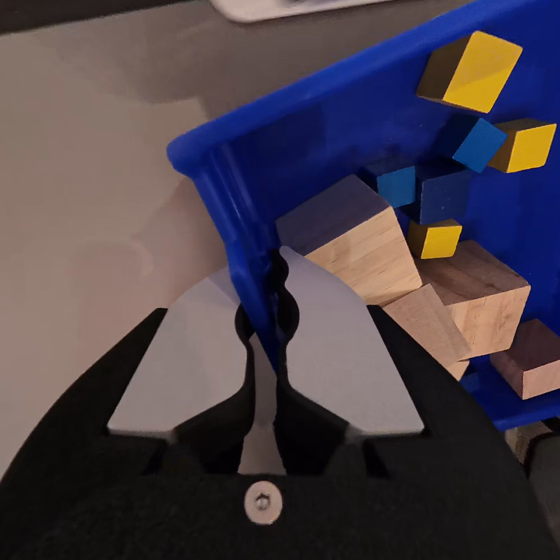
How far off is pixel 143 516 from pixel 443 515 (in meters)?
0.044

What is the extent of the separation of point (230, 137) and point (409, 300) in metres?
0.117

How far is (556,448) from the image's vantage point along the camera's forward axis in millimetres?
557

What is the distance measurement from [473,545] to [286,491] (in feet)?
0.087

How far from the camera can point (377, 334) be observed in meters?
0.087

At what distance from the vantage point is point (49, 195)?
0.868ft

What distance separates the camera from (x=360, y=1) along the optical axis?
0.260 metres

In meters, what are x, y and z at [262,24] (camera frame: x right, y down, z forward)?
(-0.015, -0.202, 0.254)

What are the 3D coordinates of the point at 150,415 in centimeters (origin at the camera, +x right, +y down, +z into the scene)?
(-2.7, 2.8, 6.5)

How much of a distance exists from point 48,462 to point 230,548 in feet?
0.121

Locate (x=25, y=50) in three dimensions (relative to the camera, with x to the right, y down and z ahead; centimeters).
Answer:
(-18.6, -16.7, 22.7)

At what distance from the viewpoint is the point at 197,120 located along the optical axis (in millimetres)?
269

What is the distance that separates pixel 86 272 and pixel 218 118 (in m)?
0.272

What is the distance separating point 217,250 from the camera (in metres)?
0.315

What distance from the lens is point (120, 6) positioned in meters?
0.230

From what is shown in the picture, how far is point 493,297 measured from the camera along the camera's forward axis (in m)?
0.170

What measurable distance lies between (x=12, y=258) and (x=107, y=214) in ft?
0.301

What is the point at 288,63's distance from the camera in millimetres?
268
